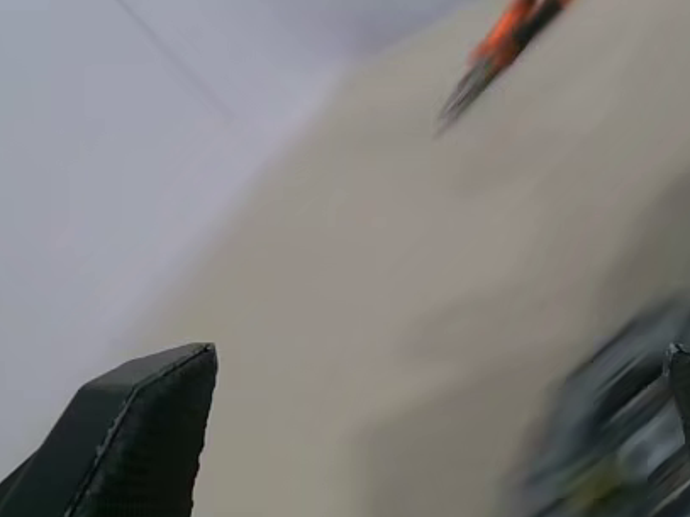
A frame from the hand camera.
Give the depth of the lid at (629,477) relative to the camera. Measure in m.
About 0.148 meters.
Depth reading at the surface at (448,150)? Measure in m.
The depth is 0.431 meters.
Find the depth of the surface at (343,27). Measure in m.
Roughly 0.848 meters.
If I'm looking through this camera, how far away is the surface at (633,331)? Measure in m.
0.179 meters from the camera.
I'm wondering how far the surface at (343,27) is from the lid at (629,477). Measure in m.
roughly 0.779 meters
